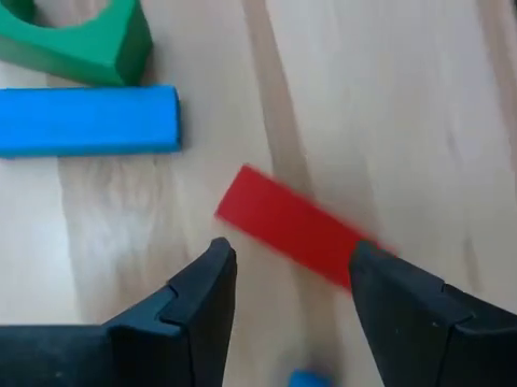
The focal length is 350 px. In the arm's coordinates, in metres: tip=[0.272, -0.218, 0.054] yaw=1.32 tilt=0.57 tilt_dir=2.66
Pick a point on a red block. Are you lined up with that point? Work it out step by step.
Red block: at (291, 227)
Where the gripper would land: (268, 260)
Gap right in the picture ~ 0.009 m
Gap up in the picture ~ 0.014 m
Picture right, in the arm's axes = (cos(yaw), sin(yaw)) = (cos(1.32), sin(1.32)) = (0.248, 0.969)
Picture up, in the arm's axes = (-sin(yaw), cos(yaw)) = (-0.969, 0.248)
Move = gap right * picture right + gap up * picture up = 0.009 * (0.248, 0.969) + 0.014 * (-0.969, 0.248) = (-0.011, 0.012) m
Target = tip + move = (0.272, -0.218) + (-0.011, 0.012) = (0.261, -0.206) m
Distance to move = sqrt((-0.011)**2 + 0.012**2) = 0.016 m
Lined up (within 0.02 m)? 0.016 < 0.02, so yes
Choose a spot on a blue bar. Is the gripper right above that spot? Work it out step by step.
Blue bar: at (77, 119)
Where the gripper would land: (268, 260)
Gap right in the picture ~ -0.077 m
Gap up in the picture ~ 0.051 m
Picture right, in the arm's axes = (cos(yaw), sin(yaw)) = (cos(1.32), sin(1.32)) = (0.248, 0.969)
Picture up, in the arm's axes = (-sin(yaw), cos(yaw)) = (-0.969, 0.248)
Move = gap right * picture right + gap up * picture up = -0.077 * (0.248, 0.969) + 0.051 * (-0.969, 0.248) = (-0.069, -0.062) m
Target = tip + move = (0.272, -0.218) + (-0.069, -0.062) = (0.203, -0.280) m
Distance to move = sqrt((-0.069)**2 + (-0.062)**2) = 0.093 m
Lined up (within 0.02 m)? 0.093 >= 0.02, so no
